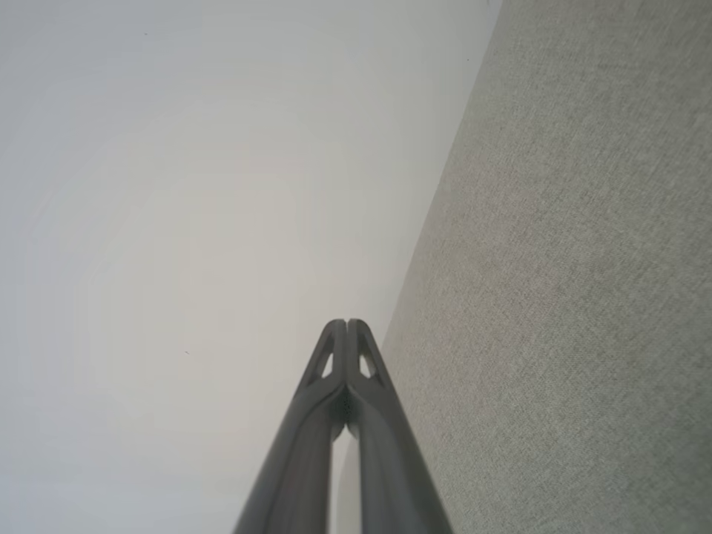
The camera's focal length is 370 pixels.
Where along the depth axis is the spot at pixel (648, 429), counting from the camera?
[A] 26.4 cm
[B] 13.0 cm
[B]
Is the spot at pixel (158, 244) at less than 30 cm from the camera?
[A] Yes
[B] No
[B]
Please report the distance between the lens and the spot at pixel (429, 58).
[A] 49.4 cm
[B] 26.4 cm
[A]
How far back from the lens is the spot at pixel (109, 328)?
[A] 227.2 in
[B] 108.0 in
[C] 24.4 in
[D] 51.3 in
[C]
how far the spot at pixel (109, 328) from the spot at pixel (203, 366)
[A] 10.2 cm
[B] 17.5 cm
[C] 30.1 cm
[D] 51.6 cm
[B]
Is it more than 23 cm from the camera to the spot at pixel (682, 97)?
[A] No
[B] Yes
[A]
